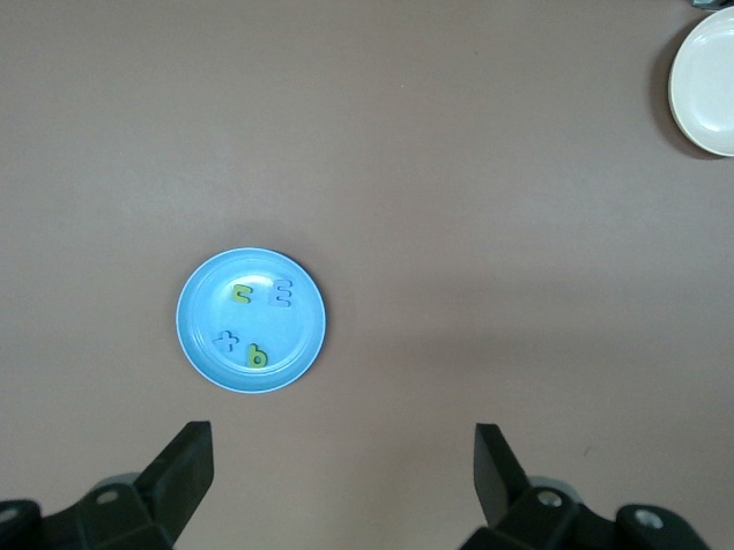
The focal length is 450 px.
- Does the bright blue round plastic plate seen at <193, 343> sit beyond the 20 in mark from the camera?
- yes
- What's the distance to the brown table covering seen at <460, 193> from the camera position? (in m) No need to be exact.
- approximately 0.63 m
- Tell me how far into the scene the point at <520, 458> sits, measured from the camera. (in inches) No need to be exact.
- approximately 26 in
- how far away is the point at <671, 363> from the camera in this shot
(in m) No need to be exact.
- approximately 0.66 m
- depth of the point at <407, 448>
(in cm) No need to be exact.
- approximately 65 cm
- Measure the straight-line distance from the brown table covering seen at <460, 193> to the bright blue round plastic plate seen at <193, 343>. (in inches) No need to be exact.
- approximately 17 in
